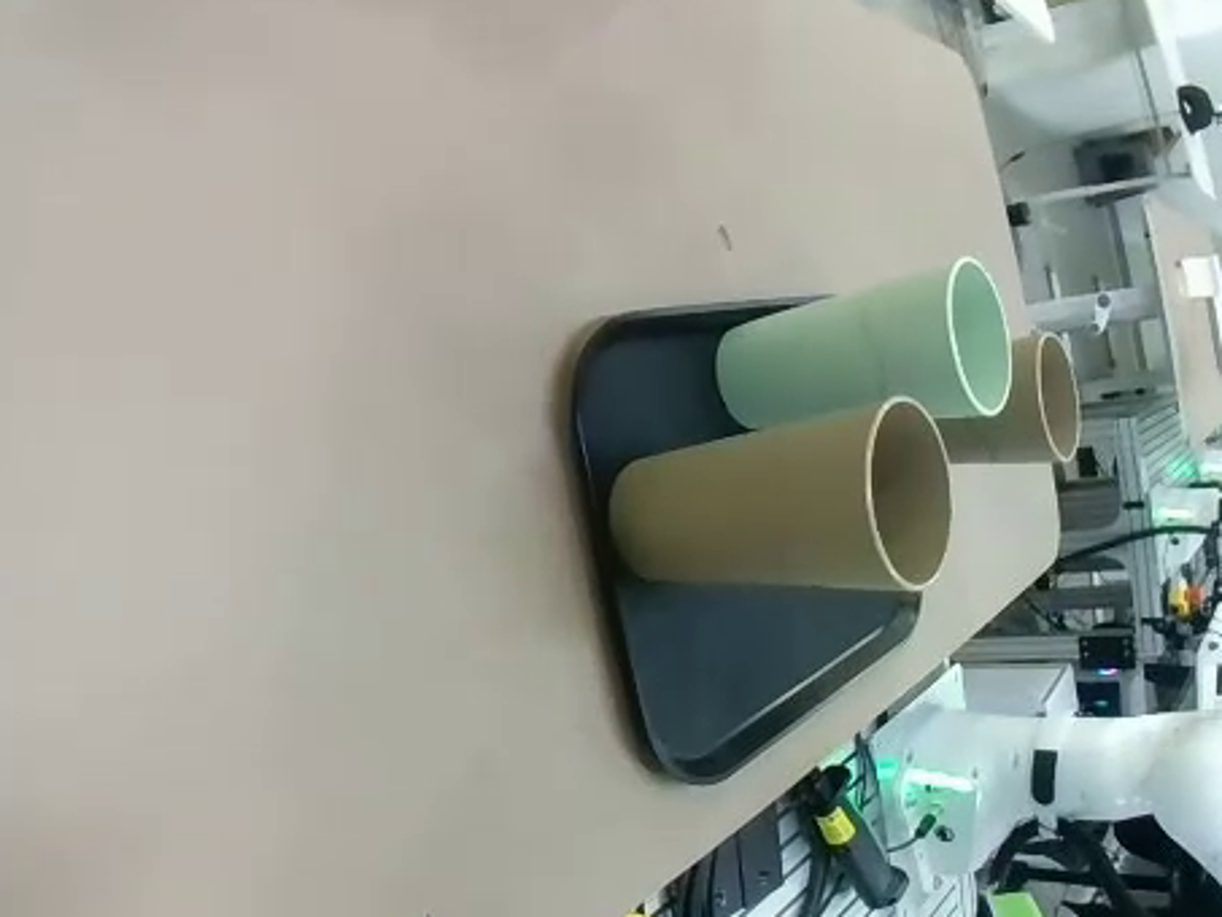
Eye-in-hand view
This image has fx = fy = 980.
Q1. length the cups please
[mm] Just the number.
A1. 168

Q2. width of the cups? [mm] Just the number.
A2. 72

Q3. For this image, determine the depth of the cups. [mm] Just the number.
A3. 418

